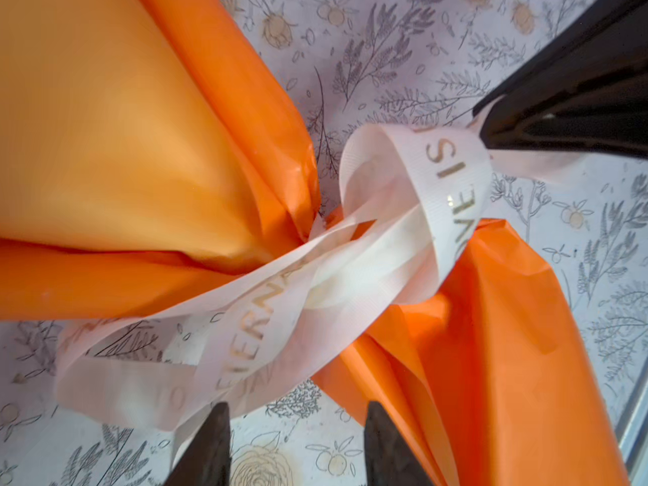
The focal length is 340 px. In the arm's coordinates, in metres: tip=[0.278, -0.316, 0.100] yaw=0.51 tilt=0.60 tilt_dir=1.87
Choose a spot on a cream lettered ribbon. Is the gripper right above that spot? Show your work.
Cream lettered ribbon: at (295, 310)
Going straight down, the gripper lands at: (272, 347)
Error right in the image ≈ 0.001 m
Error up in the image ≈ 0.027 m
Image right, in the arm's axes = (cos(yaw), sin(yaw)) = (cos(0.51), sin(0.51)) = (0.873, 0.488)
Image up, in the arm's axes = (-sin(yaw), cos(yaw)) = (-0.488, 0.873)
Move = error right · image right + error up · image up = 0.001 · (0.873, 0.488) + 0.027 · (-0.488, 0.873) = (-0.012, 0.024) m
Goal = tip + move = (0.278, -0.316) + (-0.012, 0.024) = (0.266, -0.292) m
Distance to move = √((-0.012)² + 0.024²) = 0.027 m
Lined up (within 0.02 m)? 0.027 ≥ 0.02, so no
